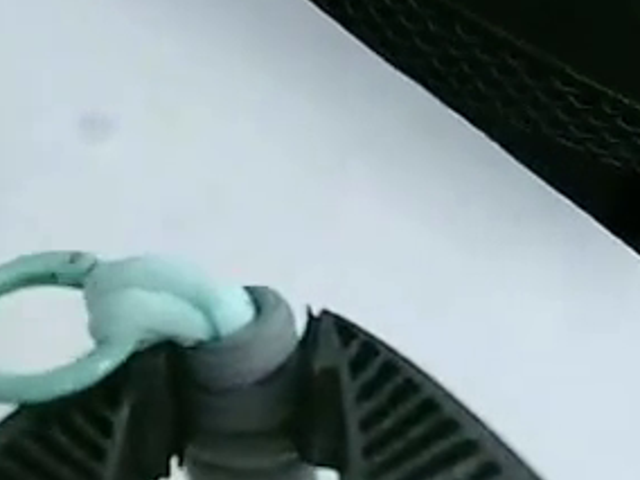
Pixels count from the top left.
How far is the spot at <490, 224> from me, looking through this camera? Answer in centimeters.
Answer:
Approx. 44.5 centimeters.
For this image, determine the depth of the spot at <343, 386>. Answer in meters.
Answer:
Approx. 0.117 meters.
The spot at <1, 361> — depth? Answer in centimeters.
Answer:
Approx. 33.4 centimeters.
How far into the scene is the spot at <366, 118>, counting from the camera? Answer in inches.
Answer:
Approx. 17.5 inches.
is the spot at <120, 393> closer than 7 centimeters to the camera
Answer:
No.
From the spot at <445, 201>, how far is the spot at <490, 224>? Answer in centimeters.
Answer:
Approx. 2.2 centimeters.
